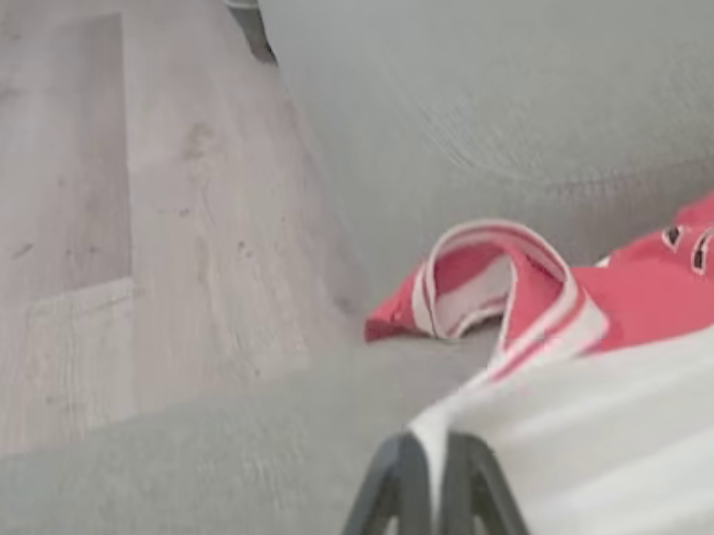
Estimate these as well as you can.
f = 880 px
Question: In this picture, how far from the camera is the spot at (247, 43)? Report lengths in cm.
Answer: It's 178.1 cm away.

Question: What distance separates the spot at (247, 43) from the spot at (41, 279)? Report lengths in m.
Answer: Best guess: 0.794 m.

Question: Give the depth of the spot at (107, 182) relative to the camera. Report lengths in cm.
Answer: 135.7 cm from the camera.

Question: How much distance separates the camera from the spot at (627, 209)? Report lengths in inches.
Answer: I'd estimate 18.7 in.

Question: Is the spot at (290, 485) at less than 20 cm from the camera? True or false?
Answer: False.

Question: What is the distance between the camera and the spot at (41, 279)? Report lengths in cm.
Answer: Estimated at 115.1 cm.

